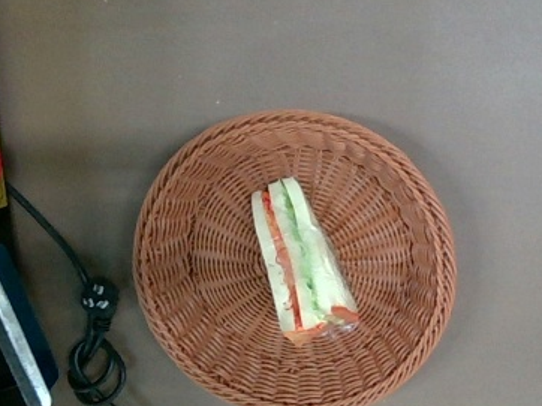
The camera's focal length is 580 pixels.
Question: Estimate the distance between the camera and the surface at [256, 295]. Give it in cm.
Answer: approximately 57.6 centimeters

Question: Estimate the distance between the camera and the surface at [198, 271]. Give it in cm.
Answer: approximately 58.3 centimeters

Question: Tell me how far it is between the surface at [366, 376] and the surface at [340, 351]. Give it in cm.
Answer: approximately 3.9 centimeters

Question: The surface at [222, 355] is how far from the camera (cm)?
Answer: approximately 57.6 centimeters

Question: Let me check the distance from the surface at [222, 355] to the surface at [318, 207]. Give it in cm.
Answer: approximately 17.5 centimeters

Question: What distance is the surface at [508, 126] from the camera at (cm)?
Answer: approximately 50.8 centimeters

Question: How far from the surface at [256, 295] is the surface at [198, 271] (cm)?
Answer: approximately 6.2 centimeters

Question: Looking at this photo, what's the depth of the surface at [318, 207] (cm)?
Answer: approximately 54.3 centimeters

